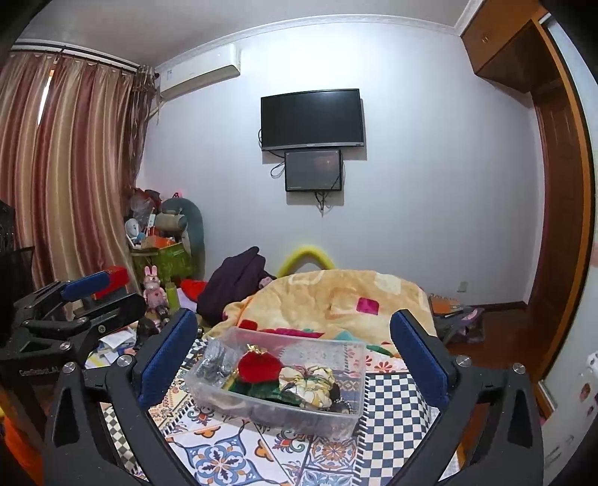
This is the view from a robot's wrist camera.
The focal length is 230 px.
**Please compute the straight-line distance between the point at <394, 162> and the point at <234, 385>. Give it in metres.**
~1.61 meters

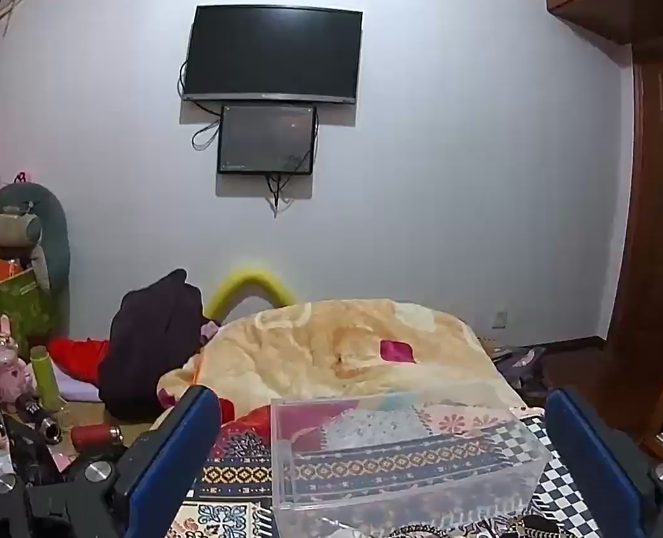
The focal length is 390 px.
**Please compute the straight-line distance between the point at <428, 72> and the point at <461, 527>. Give it in metres.**
~1.79 meters

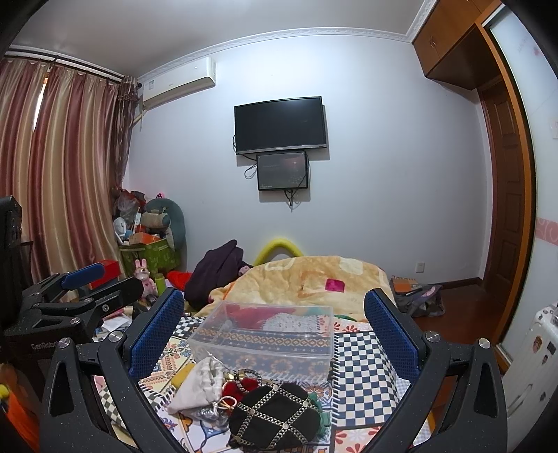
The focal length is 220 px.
**Please compute the straight-line distance between the point at <177, 116> and the point at <166, 384>. Give it in metres.**
~2.19 meters

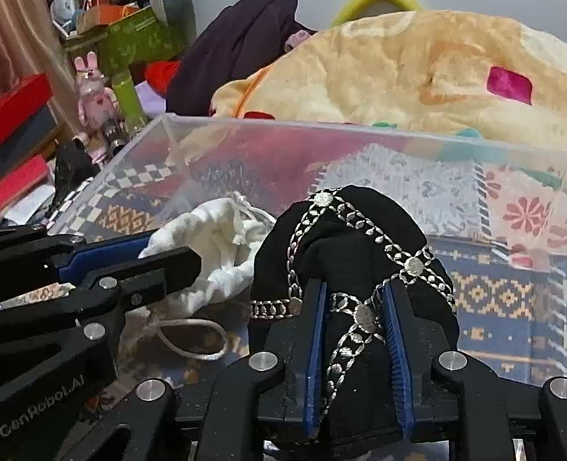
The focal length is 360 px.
**Please compute the straight-line distance between the point at <59, 44> and the point at <386, 361>. Give it in metres.**
~1.90 meters

